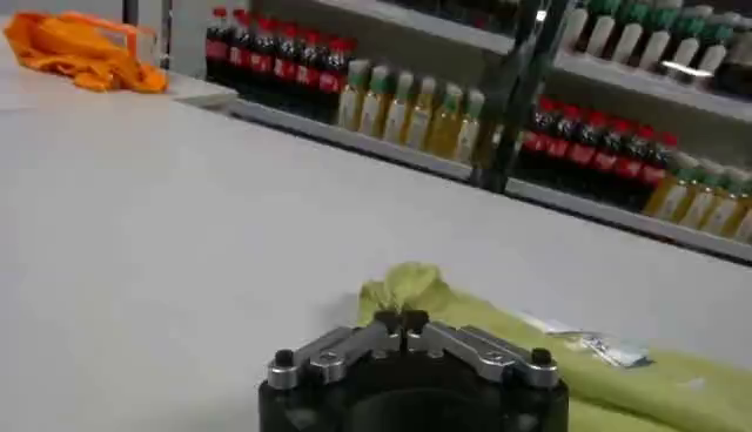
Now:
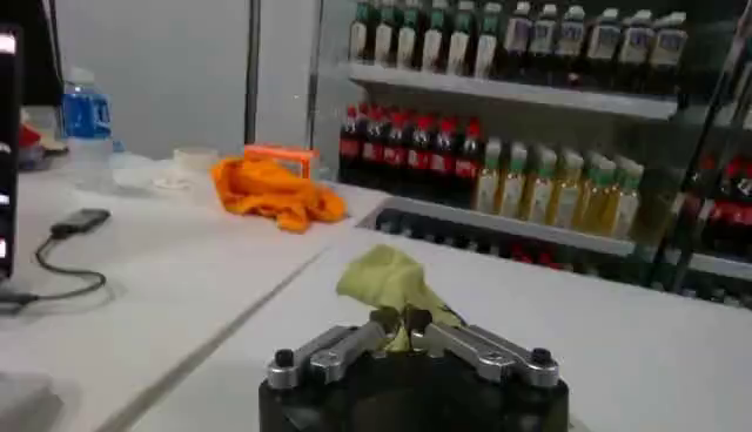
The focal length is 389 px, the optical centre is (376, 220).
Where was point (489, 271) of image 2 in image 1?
[279, 142]
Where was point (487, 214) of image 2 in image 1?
[345, 129]
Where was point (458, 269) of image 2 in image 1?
[249, 136]
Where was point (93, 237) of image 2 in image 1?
out of view
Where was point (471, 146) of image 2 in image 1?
[336, 61]
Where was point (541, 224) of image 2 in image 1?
[394, 144]
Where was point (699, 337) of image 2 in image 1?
[430, 197]
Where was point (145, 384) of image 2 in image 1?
out of view
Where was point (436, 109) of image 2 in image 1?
[317, 27]
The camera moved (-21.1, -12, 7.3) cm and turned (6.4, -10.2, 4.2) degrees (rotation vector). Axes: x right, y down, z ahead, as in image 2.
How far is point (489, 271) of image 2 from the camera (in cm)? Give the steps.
Same point in image 1: (279, 142)
Lens distortion: small
With the camera's turn undone = (279, 142) rotated by (-6.4, 10.2, -4.2) degrees = (347, 192)
Disparity in x = 347 − 489 = -142 px
Pixels from centre = 347 − 376 = -29 px
Depth = (focal length × move right − pixels from centre × move ahead) / disparity = (389 × (-21.1) − (-29) × 7.3) / (-142) = (-8207.9 − (-211.7)) / (-142) = -7996.2 / (-142) = 56.3 cm
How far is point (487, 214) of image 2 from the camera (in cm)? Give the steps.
Same point in image 1: (345, 129)
Lens distortion: small
With the camera's turn undone = (345, 129) rotated by (-6.4, 10.2, -4.2) degrees = (409, 174)
Disparity in x = 409 − 487 = -78 px
Pixels from centre = 409 − 376 = 33 px
Depth = (focal length × move right − pixels from centre × move ahead) / disparity = (389 × (-21.1) − 33 × 7.3) / (-78) = (-8207.9 − 240.9) / (-78) = -8448.8 / (-78) = 108.3 cm
